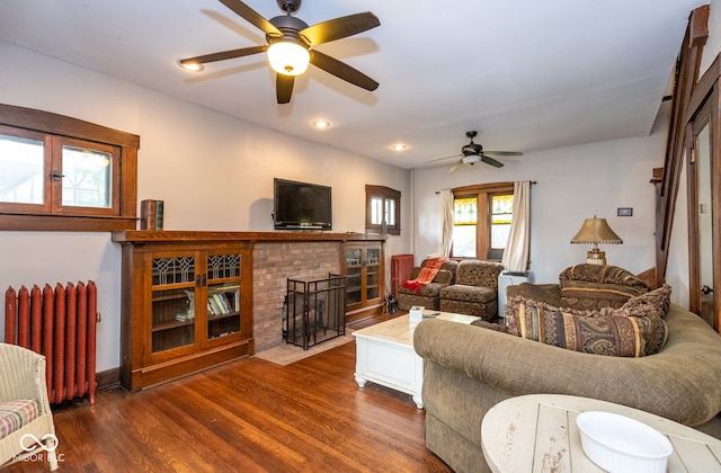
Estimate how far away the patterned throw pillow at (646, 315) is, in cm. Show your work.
Edge pixels: (646, 292), (646, 355)
True size: about 29.3 cm
Apparent size = 355 - 292 = 63 px
Focal length: about 340 px
Distance = focal length * true size / apparent size = 340 * 29.3 / 63 = 158.1 cm
